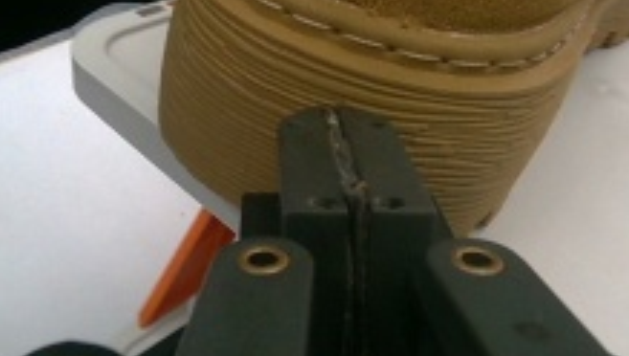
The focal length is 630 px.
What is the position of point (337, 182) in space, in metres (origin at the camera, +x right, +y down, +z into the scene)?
(0.003, 0.000, 0.084)

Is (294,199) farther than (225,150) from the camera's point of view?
No

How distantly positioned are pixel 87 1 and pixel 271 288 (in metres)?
1.46

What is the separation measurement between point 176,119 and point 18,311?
21.5 cm

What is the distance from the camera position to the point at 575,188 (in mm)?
161

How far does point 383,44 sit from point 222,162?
0.04 meters

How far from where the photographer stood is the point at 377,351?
82 millimetres

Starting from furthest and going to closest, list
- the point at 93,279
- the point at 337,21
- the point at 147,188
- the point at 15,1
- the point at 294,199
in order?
the point at 15,1 → the point at 147,188 → the point at 93,279 → the point at 337,21 → the point at 294,199

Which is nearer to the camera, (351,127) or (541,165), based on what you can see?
(351,127)

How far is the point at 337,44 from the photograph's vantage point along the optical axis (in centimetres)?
11.6

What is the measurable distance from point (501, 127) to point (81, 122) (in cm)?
34.8

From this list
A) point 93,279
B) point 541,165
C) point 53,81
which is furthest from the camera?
point 53,81

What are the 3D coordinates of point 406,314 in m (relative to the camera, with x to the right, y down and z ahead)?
(0.011, 0.017, 0.081)

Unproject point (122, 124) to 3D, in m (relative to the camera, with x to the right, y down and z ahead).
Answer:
(-0.049, -0.014, 0.157)

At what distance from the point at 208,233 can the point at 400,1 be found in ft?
0.62

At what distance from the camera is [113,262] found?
1.082 ft

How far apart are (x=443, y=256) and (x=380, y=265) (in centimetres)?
1.0

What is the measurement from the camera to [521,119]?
0.424 feet

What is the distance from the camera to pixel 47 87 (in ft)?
1.44

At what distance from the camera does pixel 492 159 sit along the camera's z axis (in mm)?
130

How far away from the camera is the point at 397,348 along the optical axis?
0.269 ft

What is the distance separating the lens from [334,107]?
0.368 feet

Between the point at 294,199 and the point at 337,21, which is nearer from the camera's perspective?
the point at 294,199
